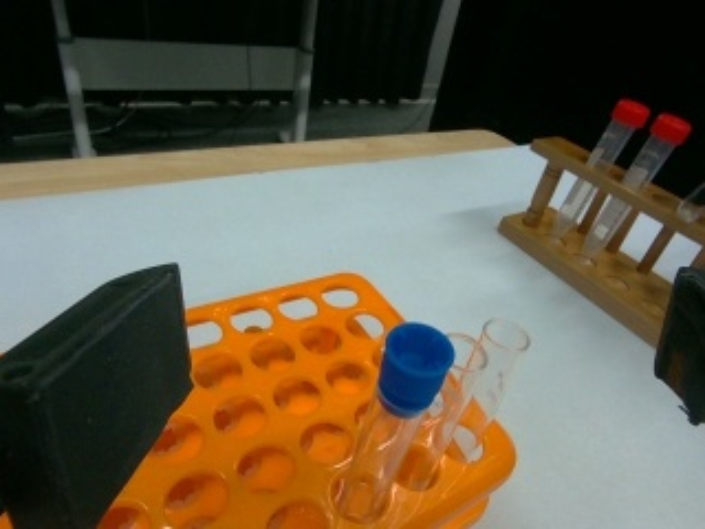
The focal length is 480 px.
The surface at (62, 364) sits 5.8 centimetres from the camera.
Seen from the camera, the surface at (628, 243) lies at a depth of 43.0 centimetres.
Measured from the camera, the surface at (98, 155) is 164.7 centimetres away.
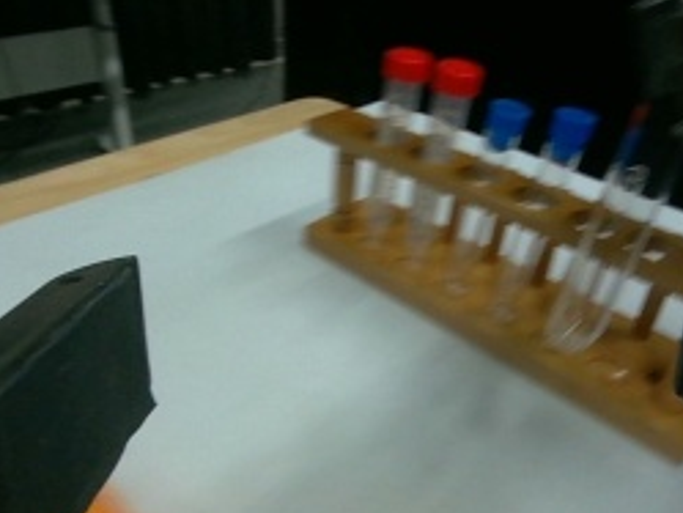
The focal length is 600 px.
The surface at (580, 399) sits 27.8 centimetres from the camera.
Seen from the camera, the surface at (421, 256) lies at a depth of 34.6 centimetres.
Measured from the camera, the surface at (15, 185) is 47.2 centimetres away.
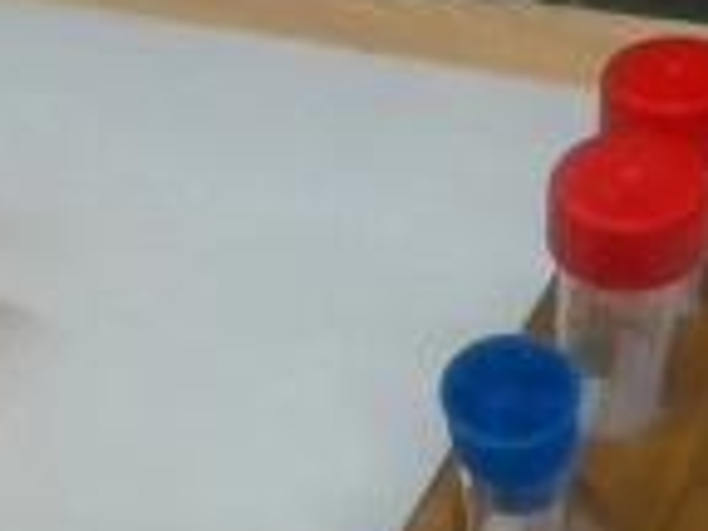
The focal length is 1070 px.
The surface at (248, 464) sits 27.9 centimetres from the camera.
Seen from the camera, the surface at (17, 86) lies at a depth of 45.6 centimetres.
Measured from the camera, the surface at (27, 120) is 43.2 centimetres away.
